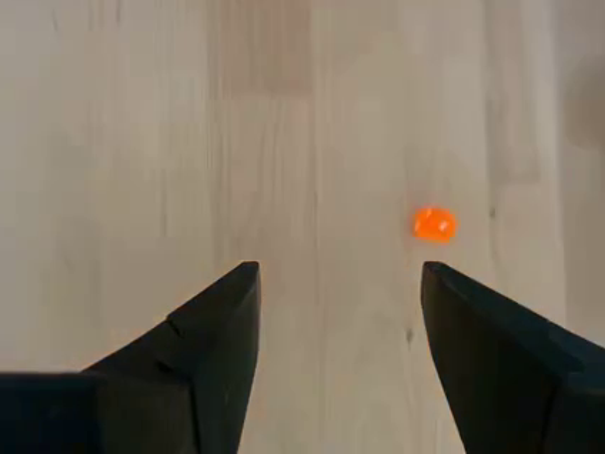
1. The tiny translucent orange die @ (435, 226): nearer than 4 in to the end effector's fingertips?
no
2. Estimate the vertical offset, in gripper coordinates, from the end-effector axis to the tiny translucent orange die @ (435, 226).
1.6 in down
